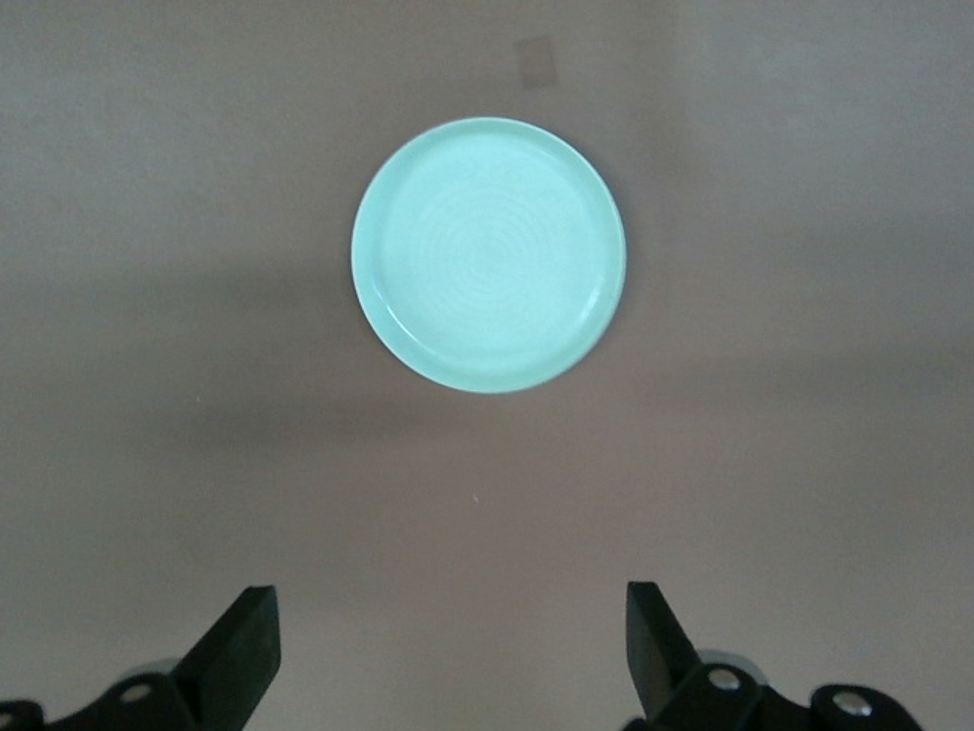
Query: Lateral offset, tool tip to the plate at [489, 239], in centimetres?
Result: 0.8 centimetres right
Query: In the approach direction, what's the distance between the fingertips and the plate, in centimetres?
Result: 26.0 centimetres
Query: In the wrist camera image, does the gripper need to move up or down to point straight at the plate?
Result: up
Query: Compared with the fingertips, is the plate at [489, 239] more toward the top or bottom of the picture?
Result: top
